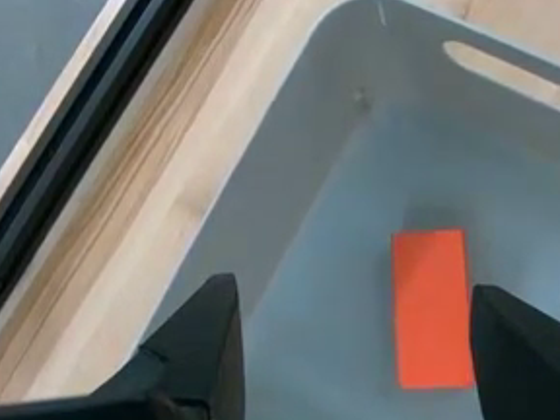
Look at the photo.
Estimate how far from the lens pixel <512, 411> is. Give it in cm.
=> 8.4 centimetres
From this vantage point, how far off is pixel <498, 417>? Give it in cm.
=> 8.9 centimetres
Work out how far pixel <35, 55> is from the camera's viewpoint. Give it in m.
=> 1.456 metres
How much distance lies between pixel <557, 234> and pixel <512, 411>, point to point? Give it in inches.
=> 7.7 inches
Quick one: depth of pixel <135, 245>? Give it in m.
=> 0.318 metres
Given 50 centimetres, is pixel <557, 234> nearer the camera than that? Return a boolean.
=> True
